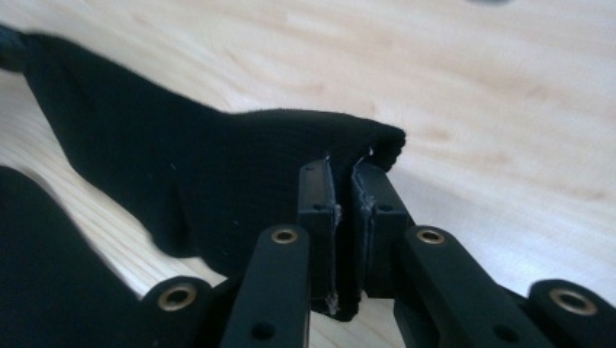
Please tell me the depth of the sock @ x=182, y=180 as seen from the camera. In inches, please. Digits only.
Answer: 7
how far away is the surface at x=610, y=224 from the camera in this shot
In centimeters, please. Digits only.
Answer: 16
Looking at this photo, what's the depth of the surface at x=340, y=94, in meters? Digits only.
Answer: 0.23
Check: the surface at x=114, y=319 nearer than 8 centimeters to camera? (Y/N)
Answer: N
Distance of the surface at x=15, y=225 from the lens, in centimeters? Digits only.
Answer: 20
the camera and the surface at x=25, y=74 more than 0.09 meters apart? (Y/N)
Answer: Y
